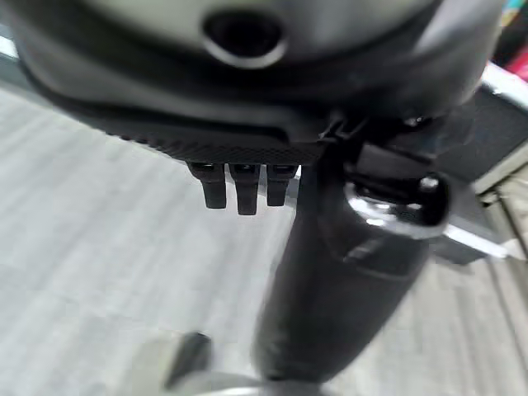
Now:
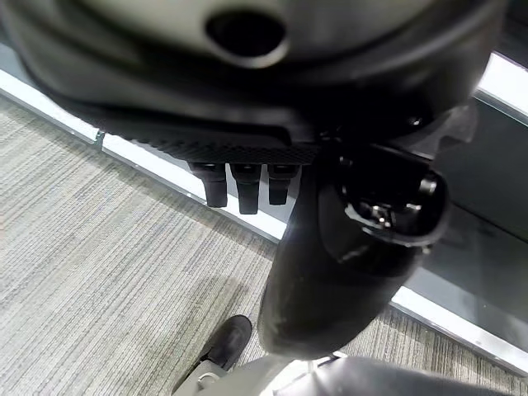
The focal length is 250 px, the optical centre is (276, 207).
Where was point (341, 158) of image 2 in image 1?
on the gripper
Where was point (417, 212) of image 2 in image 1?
on the gripper
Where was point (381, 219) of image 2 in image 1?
on the gripper
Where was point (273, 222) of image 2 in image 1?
hidden
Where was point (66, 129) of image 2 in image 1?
hidden
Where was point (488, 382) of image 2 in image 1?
[433, 267]
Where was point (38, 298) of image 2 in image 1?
[96, 241]
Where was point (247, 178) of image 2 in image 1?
on the gripper
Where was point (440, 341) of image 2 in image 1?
hidden
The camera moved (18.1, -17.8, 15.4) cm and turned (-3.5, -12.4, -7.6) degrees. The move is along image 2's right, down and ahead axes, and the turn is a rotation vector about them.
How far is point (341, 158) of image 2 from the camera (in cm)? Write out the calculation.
Match in image 1: it moves with the camera, so can't triangulate
Depth by eye ≈ 6.1 cm
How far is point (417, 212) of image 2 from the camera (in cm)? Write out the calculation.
Match in image 1: it moves with the camera, so can't triangulate
Depth by eye ≈ 5.6 cm
